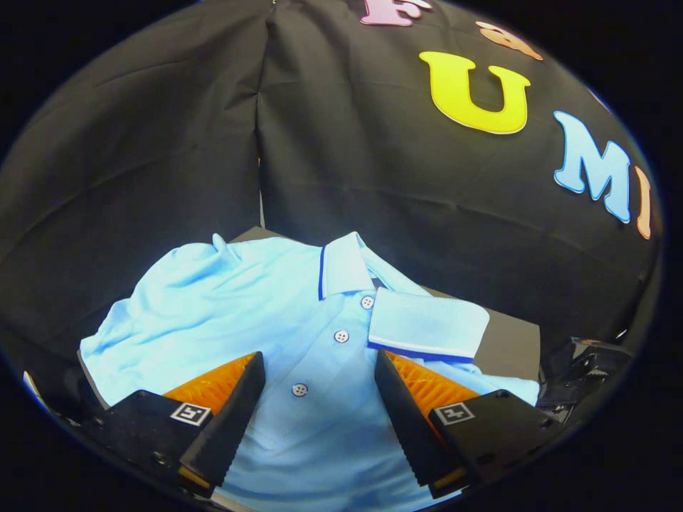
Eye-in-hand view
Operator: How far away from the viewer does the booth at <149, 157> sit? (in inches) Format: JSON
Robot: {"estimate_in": 14.3}
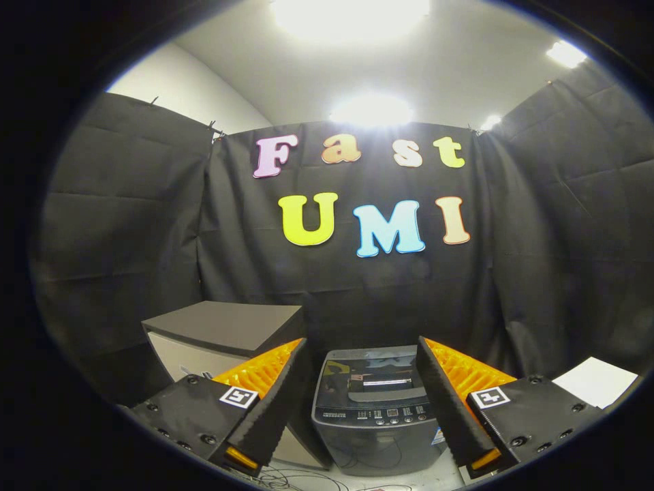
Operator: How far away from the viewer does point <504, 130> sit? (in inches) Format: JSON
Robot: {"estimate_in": 31.6}
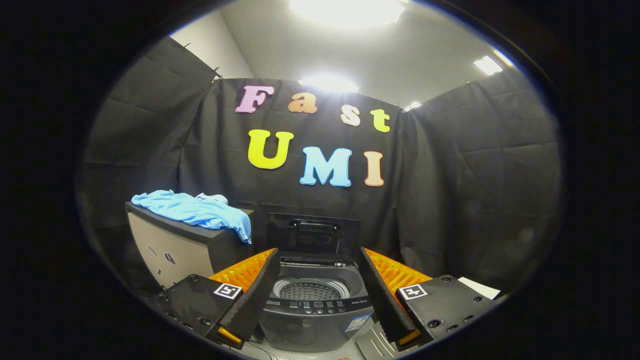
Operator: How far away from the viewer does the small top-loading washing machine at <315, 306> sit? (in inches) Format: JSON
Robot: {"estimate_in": 13.8}
